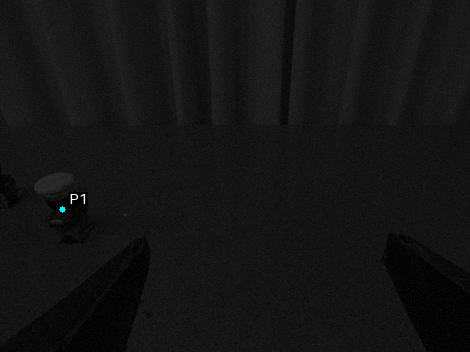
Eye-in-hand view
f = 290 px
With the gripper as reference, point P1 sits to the left.
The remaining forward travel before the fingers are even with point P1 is 0.19 metres.
